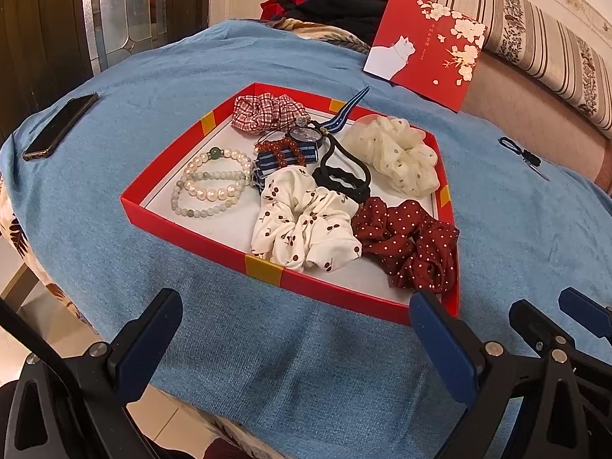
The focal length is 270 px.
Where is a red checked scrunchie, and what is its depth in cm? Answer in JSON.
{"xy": [264, 112], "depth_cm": 27.1}
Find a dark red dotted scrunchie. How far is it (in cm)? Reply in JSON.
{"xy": [409, 244], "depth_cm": 18.1}
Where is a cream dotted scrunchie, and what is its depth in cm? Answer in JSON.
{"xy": [395, 154], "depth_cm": 25.0}
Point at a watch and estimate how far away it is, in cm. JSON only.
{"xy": [306, 134], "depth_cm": 28.7}
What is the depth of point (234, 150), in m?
0.26
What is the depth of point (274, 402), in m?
0.13
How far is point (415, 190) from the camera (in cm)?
25.2
